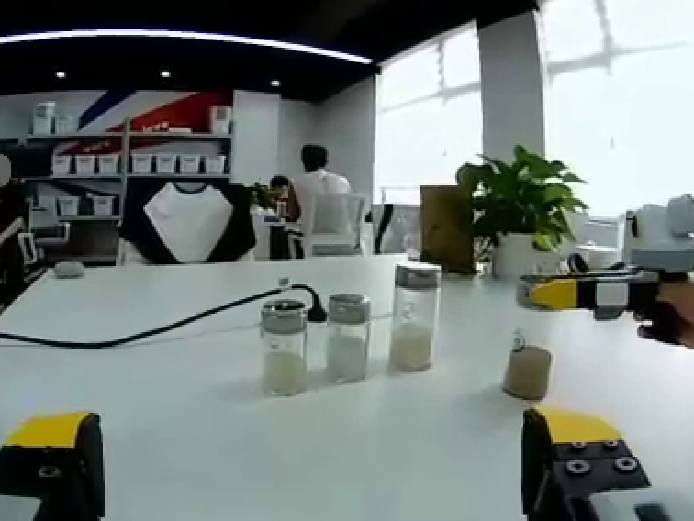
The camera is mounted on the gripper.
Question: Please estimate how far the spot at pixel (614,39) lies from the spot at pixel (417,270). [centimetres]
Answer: 268.8 centimetres

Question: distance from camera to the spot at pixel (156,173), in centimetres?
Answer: 445.1 centimetres

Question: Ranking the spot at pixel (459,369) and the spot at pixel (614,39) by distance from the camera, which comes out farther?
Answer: the spot at pixel (614,39)

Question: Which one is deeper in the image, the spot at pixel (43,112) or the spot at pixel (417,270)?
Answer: the spot at pixel (43,112)

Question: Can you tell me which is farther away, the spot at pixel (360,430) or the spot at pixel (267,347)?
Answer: the spot at pixel (267,347)

